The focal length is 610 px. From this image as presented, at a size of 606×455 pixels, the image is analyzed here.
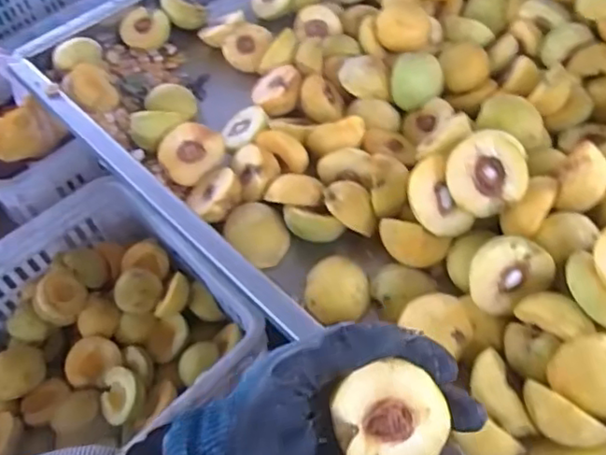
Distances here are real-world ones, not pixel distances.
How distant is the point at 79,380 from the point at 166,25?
448mm

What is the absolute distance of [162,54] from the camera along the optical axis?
0.787 meters

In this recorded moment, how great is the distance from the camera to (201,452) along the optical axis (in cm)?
32.5

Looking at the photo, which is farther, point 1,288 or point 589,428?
point 1,288

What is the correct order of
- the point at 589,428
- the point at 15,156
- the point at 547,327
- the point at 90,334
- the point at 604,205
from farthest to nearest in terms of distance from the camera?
the point at 15,156 > the point at 90,334 > the point at 604,205 > the point at 547,327 > the point at 589,428

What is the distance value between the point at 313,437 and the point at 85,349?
506mm

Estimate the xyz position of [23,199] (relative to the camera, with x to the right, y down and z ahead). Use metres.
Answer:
(-0.396, -0.042, 0.906)

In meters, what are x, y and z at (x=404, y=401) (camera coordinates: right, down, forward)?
(0.054, 0.090, 0.320)

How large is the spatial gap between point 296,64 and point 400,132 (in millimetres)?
141

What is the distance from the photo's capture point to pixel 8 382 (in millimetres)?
762

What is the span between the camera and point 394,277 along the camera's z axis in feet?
1.677

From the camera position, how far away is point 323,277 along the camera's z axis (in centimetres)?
52.3

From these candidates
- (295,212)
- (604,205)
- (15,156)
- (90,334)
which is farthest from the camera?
(15,156)

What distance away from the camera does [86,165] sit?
91.0 centimetres

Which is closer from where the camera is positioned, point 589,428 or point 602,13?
point 589,428

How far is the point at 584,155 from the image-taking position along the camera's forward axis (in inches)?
17.80

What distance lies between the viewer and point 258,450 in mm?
320

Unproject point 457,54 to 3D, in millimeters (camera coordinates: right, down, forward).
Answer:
(165, -185, 631)

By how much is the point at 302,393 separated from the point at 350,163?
0.285m

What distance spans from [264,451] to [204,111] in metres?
0.485

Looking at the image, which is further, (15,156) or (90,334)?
(15,156)

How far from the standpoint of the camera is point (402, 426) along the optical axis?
319 millimetres

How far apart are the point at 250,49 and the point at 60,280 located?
369 mm
